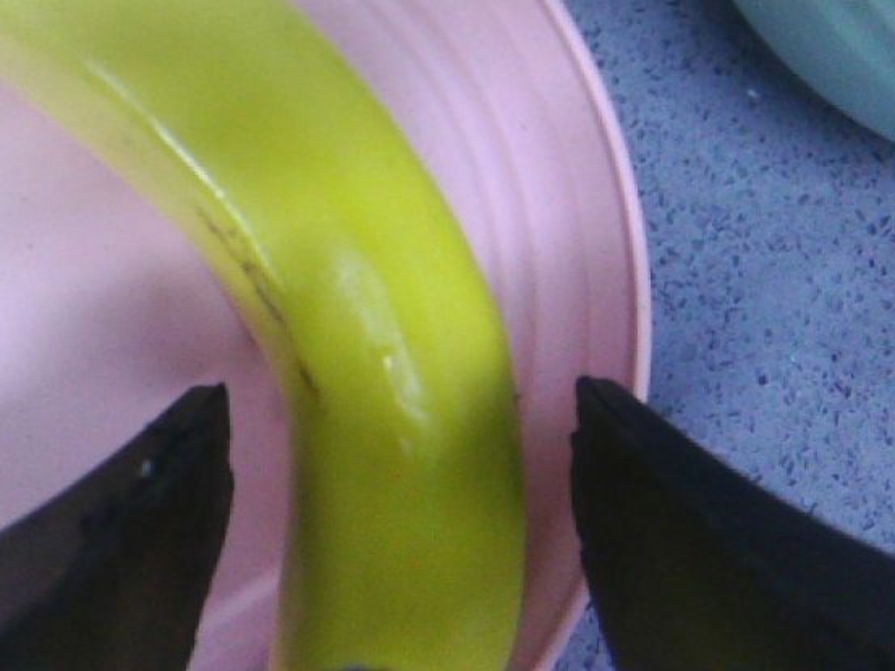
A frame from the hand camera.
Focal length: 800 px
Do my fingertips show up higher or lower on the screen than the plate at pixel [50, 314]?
Lower.

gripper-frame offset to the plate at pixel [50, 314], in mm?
Left 59 mm, up 13 mm, forward 29 mm.

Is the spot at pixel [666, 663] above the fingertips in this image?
No.

